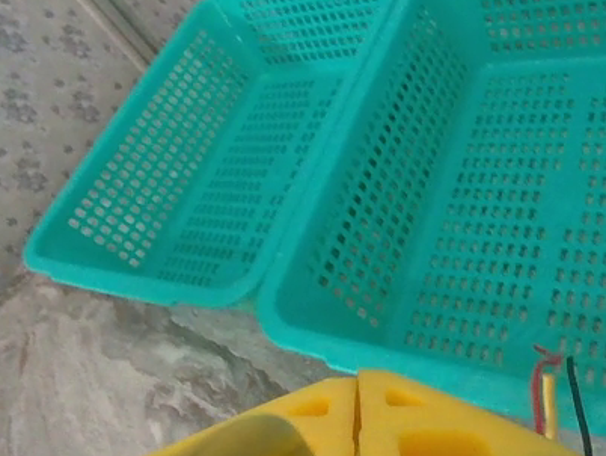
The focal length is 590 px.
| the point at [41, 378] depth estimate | 574 mm |
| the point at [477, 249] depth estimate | 414 mm |
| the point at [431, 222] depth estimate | 445 mm |
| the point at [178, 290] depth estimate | 389 mm |
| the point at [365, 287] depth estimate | 401 mm |
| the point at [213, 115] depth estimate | 635 mm |
